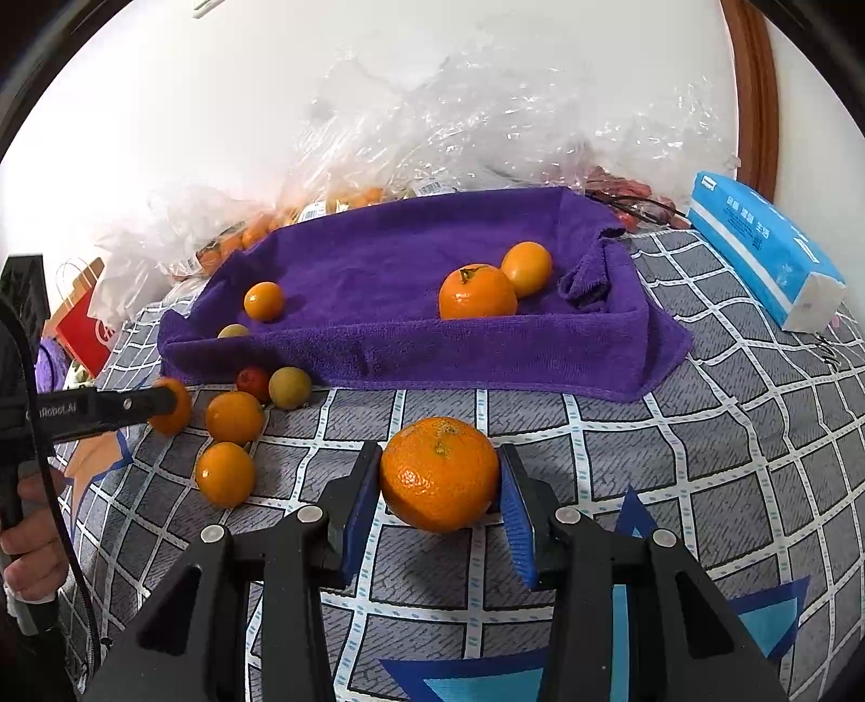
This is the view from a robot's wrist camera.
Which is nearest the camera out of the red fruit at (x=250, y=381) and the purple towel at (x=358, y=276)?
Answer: the red fruit
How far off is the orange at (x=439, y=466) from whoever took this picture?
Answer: 9.9 centimetres
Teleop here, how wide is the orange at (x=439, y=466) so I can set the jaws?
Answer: 3.9 centimetres
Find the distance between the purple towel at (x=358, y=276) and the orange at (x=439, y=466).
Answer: 20.9 centimetres
